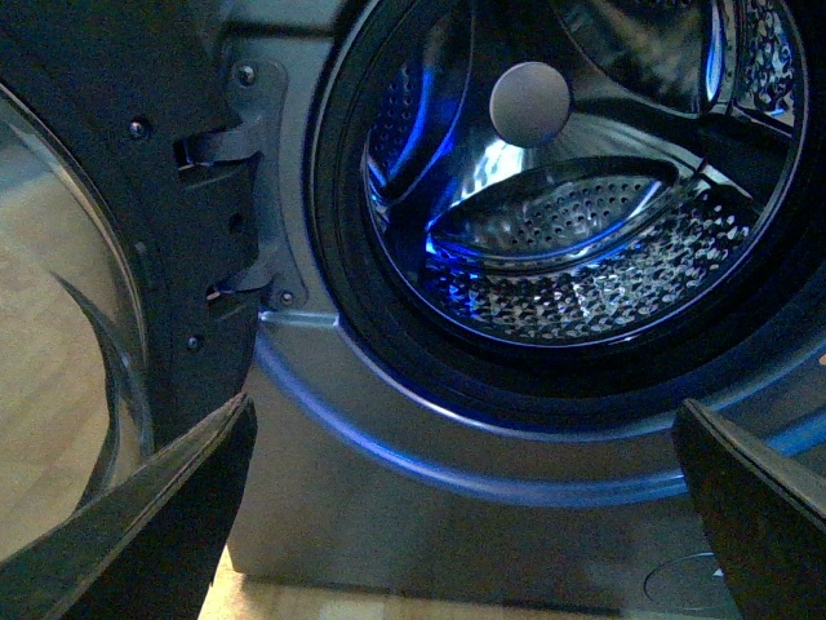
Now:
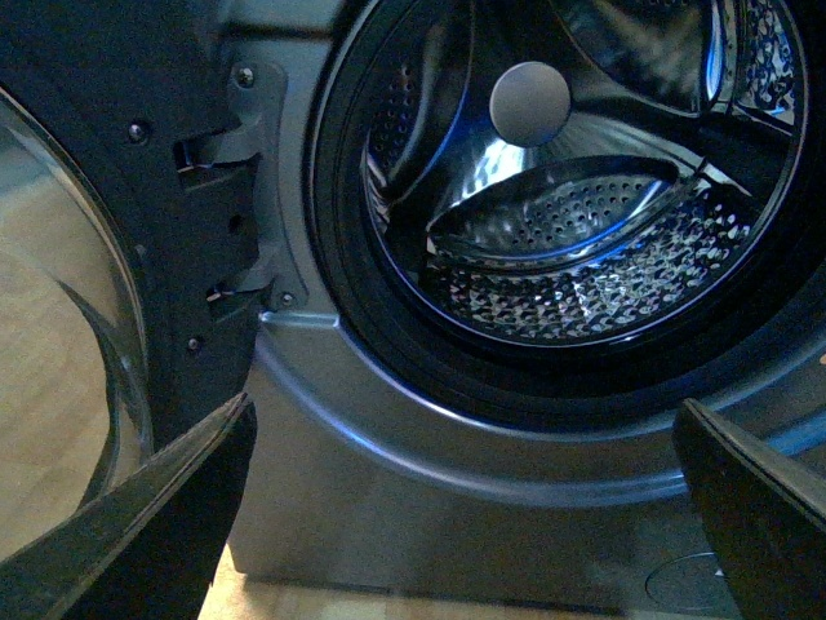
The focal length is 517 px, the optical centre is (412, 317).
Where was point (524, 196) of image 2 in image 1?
[524, 197]
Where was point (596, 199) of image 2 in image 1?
[596, 200]
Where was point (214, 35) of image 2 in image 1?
[215, 32]
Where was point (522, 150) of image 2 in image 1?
[521, 150]
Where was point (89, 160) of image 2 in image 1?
[90, 158]
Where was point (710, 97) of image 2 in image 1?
[709, 98]
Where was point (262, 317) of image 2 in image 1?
[262, 316]
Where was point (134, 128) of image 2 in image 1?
[135, 125]
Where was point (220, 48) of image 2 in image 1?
[220, 46]
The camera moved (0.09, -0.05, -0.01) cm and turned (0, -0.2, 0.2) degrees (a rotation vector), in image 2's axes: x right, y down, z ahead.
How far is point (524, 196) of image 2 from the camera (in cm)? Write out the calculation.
In image 1: (524, 197)
Lens distortion: small
With the camera's turn undone = (524, 197) rotated by (0, 0.2, -0.2) degrees = (525, 197)
Disparity in x = 525 - 524 = 1 px, too small to triangulate
Depth by eye: about 75.6 cm
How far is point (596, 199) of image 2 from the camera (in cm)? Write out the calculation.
In image 1: (596, 200)
Lens distortion: small
With the camera's turn undone = (596, 200) rotated by (0, 0.2, -0.2) degrees = (598, 199)
Disparity in x = 598 - 596 = 2 px, too small to triangulate
Depth by eye: about 74.3 cm
